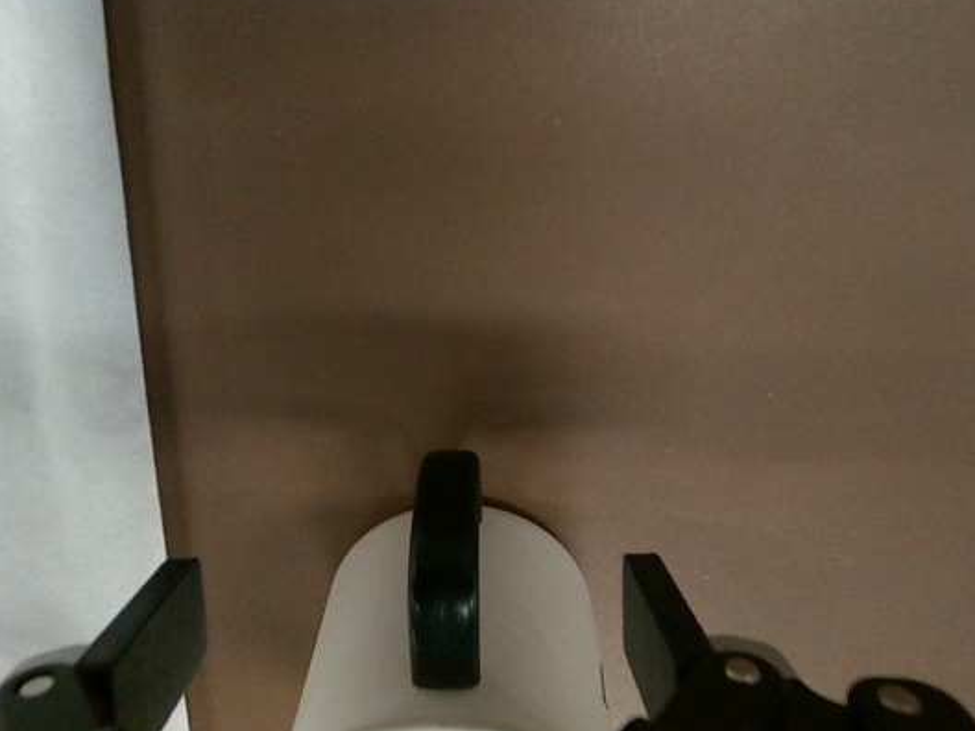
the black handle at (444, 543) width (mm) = 16
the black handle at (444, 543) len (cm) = 5.9
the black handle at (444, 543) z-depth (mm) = 173
